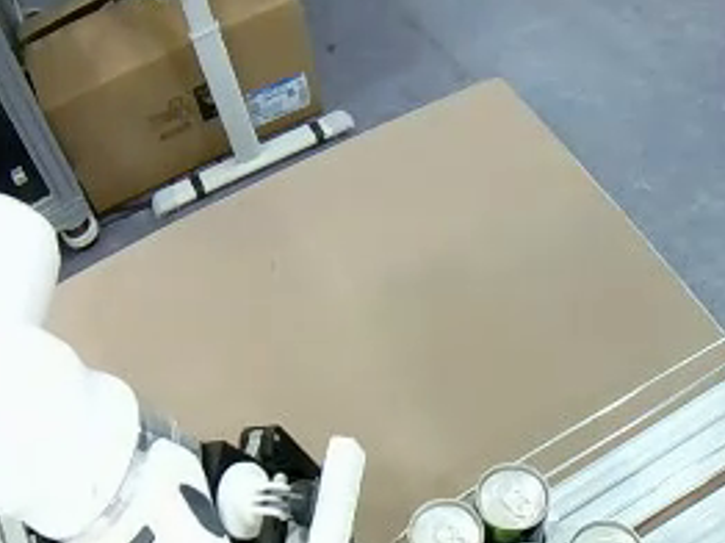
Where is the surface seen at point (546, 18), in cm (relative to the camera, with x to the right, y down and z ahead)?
(44.5, -64.9, 244.4)

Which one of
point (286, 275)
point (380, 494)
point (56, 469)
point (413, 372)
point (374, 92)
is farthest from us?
point (374, 92)

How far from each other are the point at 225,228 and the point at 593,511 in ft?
1.556

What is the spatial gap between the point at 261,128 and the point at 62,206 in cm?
49.5

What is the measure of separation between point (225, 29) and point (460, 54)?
62.9 centimetres

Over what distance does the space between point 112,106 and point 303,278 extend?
4.196 feet

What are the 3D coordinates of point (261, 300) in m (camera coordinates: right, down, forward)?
(-0.097, 0.026, 0.955)

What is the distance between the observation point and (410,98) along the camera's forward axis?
2.352 metres

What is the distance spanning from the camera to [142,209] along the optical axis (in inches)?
90.21

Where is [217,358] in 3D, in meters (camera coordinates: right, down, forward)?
(-0.137, 0.079, 0.924)

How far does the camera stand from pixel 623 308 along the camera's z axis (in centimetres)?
87.8

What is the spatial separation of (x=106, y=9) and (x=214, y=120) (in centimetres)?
36.0

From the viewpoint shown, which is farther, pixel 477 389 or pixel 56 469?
pixel 477 389

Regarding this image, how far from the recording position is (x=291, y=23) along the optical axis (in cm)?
212.7

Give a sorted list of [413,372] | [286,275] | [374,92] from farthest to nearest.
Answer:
1. [374,92]
2. [286,275]
3. [413,372]

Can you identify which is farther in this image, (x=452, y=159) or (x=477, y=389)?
(x=452, y=159)

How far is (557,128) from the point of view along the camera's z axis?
222.0 cm

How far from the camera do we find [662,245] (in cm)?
199.7

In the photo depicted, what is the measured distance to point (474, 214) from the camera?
0.972 m

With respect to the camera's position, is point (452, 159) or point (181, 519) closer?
point (181, 519)

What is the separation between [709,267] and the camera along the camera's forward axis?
195.2 cm

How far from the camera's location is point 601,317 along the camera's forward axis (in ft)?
2.877

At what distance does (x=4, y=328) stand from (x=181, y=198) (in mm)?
1863
